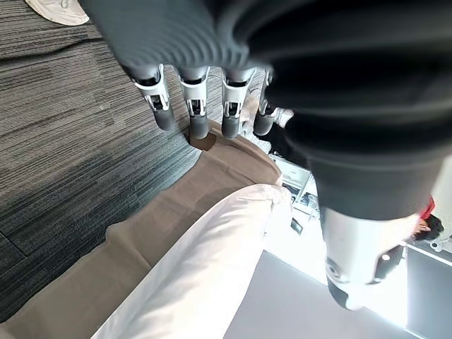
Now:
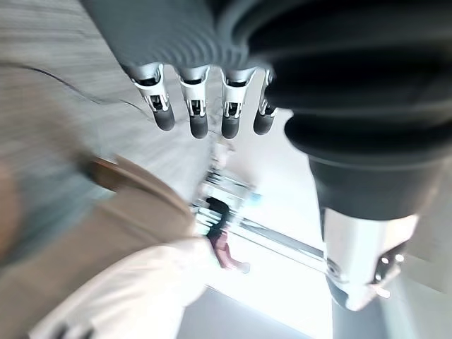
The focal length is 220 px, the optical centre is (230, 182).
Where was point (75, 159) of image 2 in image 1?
[178, 123]
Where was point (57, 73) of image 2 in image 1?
hidden
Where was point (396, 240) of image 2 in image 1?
on the gripper
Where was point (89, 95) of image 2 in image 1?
hidden
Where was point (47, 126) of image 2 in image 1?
hidden
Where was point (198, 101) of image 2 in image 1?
on the gripper
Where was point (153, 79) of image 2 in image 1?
on the gripper
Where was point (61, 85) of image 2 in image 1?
hidden
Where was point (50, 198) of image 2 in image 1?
[162, 152]
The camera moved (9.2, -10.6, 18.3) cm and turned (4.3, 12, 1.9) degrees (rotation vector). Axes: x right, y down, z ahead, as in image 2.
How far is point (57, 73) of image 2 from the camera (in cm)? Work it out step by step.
Same point in image 1: hidden, so can't triangulate
Depth ≈ 66.4 cm
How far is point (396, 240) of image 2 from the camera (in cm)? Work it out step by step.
Same point in image 1: it moves with the camera, so can't triangulate
Depth ≈ 9.7 cm
